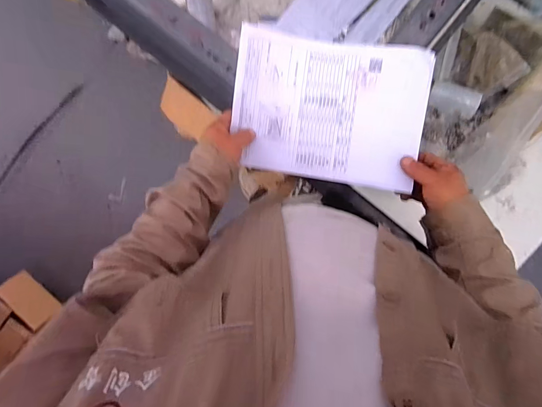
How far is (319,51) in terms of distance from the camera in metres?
0.529

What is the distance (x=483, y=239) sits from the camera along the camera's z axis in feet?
1.422

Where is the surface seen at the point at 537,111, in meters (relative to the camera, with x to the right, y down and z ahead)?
(0.488, -0.169, 0.600)

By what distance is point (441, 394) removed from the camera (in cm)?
20.9

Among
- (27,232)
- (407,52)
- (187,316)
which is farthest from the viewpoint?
(27,232)

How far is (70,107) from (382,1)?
1.499 meters

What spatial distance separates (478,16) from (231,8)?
1.945 feet

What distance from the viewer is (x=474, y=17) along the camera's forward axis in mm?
765

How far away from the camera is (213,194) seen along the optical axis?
481mm

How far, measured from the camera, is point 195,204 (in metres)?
0.465

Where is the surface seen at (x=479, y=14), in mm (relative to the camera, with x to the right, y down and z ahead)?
(484, -438, 757)

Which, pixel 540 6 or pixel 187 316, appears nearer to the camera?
pixel 187 316

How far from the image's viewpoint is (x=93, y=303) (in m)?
0.321

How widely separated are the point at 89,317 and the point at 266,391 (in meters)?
0.170

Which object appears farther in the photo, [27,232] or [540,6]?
[27,232]

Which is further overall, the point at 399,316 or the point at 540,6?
the point at 540,6

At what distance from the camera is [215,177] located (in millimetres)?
477

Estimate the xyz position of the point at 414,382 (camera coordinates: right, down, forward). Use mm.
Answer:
(94, 116, 221)

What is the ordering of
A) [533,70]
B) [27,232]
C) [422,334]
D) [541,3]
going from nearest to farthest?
1. [422,334]
2. [533,70]
3. [541,3]
4. [27,232]

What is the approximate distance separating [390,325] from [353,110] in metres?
0.355

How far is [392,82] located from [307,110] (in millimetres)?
135

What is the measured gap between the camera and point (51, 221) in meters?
1.691

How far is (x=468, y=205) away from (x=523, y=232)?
0.447m
